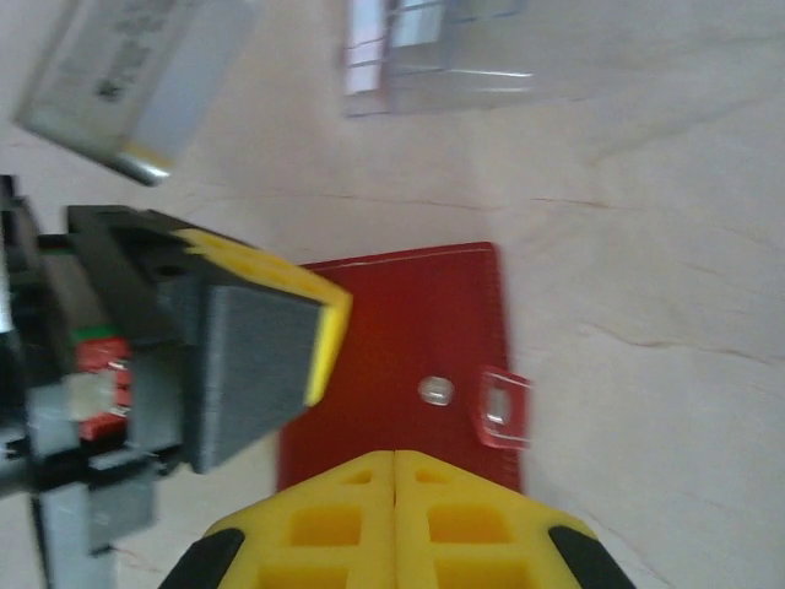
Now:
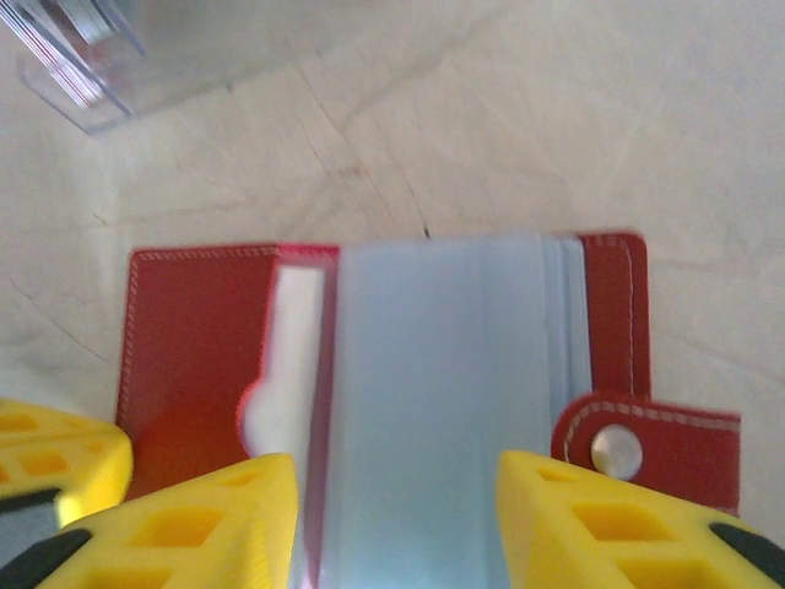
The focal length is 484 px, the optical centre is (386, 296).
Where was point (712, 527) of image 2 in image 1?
on the gripper
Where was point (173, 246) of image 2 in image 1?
[415, 229]
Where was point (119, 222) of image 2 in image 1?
[366, 199]
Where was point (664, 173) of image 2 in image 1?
out of view
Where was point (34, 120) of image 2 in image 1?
[296, 97]
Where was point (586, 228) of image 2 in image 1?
out of view
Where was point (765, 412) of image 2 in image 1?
out of view
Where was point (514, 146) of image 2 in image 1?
[745, 215]
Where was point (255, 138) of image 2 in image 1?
[506, 156]
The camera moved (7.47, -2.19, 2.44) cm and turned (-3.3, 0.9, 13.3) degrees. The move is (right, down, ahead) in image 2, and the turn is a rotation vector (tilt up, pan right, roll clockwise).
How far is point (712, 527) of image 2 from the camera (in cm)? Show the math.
Match in image 1: it moves with the camera, so can't triangulate
Depth ≈ 6.2 cm
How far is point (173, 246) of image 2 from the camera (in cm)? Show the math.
Match in image 1: (415, 229)
Lens distortion: small
Corrected for the turn = (415, 229) rotated by (3.3, -0.9, -13.3) degrees = (388, 197)
Shift in x = 388 - 173 = 215 px
Pixels from centre = 388 - 386 = 2 px
Depth = (focal length × move right - pixels from centre × move ahead) / shift = (484 × 7.47 - 2 × 2.44) / 215 = (3615.48 - 4.88) / 215 = 3610.6 / 215 = 16.8 cm
